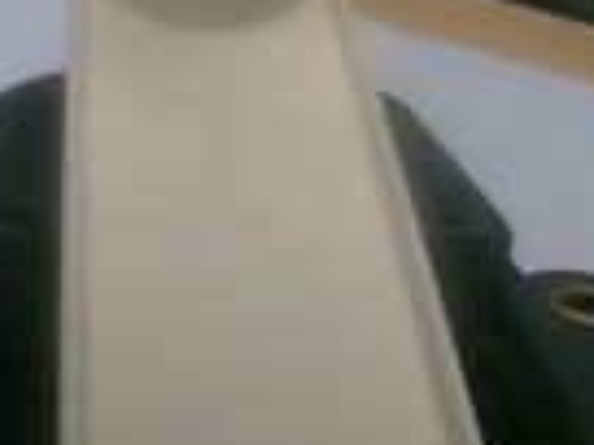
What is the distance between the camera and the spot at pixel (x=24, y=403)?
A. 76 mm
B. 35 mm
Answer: A
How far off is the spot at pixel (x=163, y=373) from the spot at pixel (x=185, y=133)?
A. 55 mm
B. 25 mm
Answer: B
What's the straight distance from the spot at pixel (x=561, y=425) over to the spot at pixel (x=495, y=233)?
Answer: 23 mm
